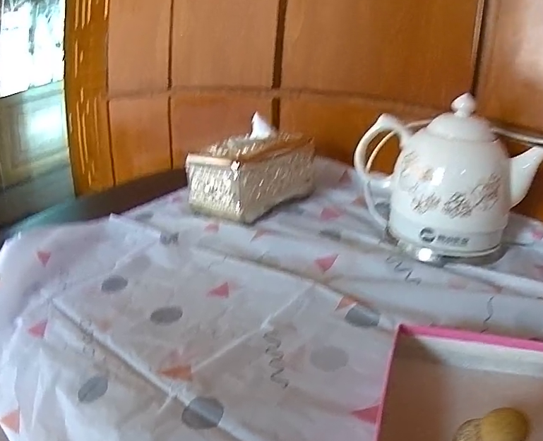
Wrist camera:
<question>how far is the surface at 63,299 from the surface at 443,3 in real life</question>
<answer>roughly 62 cm</answer>
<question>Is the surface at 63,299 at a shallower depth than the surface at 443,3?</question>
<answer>Yes</answer>
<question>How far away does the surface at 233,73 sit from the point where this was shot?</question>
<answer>It's 89 cm away.</answer>
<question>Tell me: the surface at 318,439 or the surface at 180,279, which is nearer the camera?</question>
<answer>Pretty sure it's the surface at 318,439.</answer>
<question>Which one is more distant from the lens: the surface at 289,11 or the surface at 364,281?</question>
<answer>Probably the surface at 289,11.</answer>
